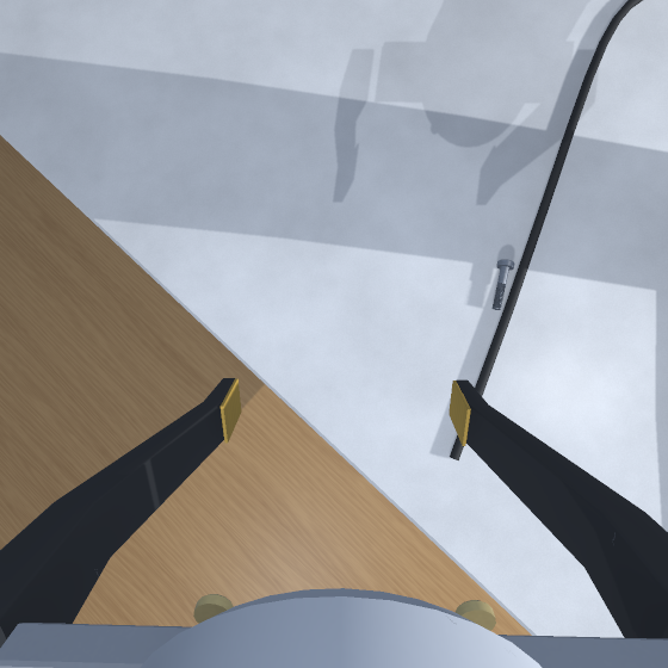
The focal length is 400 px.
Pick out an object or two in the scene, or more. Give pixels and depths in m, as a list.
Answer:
- bolt [501, 282]: 0.234 m

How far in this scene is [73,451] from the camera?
3.341ft

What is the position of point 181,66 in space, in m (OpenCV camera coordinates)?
(-0.103, -0.181, 0.272)

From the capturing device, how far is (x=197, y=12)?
10.88 inches

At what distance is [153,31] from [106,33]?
0.033 meters

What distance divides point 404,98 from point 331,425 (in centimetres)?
21.2

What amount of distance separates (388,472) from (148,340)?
0.966 metres

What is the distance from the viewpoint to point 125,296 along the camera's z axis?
1.065 metres

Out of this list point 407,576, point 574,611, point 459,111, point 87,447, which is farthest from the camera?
point 87,447

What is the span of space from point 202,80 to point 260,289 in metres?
0.150

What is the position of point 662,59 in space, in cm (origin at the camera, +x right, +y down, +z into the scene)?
(20.7, -17.3, 25.4)

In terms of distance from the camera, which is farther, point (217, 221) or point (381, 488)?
point (217, 221)

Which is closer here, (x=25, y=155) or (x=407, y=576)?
(x=25, y=155)

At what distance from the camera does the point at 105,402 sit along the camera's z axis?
3.381 feet

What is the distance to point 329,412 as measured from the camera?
9.29 inches

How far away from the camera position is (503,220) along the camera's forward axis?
246 millimetres

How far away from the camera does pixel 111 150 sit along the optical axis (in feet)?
0.873

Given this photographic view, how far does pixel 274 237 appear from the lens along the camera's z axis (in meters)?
0.252
